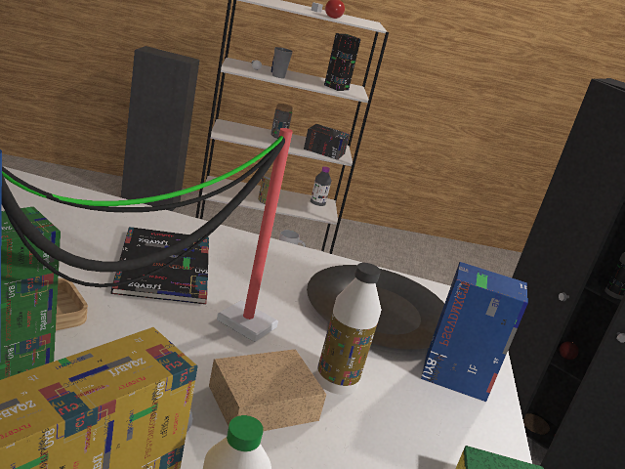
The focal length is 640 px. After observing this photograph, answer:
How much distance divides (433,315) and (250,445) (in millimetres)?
582

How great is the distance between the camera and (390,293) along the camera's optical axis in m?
1.114

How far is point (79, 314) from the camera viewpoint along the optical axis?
850 millimetres

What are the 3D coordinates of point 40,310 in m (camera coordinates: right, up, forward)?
(-0.278, -0.077, 0.656)

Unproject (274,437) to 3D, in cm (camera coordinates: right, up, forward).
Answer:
(-4.4, -23.7, 75.2)

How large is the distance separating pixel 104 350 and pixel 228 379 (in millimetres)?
272

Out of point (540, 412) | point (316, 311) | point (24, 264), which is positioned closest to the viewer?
point (24, 264)

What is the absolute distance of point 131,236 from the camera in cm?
108.5

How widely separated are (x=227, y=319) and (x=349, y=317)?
21.1 centimetres

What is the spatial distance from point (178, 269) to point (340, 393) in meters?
0.344

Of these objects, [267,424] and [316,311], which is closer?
[267,424]

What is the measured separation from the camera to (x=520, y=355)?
220.4 cm

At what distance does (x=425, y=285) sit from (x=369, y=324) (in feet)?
1.303

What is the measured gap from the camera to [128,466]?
50.7 centimetres

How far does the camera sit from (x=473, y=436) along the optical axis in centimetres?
82.9

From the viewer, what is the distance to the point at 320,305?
39.88 inches

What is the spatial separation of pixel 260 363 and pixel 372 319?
0.494 feet

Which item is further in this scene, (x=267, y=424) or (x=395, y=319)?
(x=395, y=319)

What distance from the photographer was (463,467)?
73.4 cm

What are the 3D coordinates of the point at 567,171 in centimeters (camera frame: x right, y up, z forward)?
(81.1, 20.0, 203.9)

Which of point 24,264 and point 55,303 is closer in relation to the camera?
point 24,264

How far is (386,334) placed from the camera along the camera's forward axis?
3.252 ft

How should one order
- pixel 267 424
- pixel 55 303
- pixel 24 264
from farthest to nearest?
pixel 267 424 → pixel 55 303 → pixel 24 264
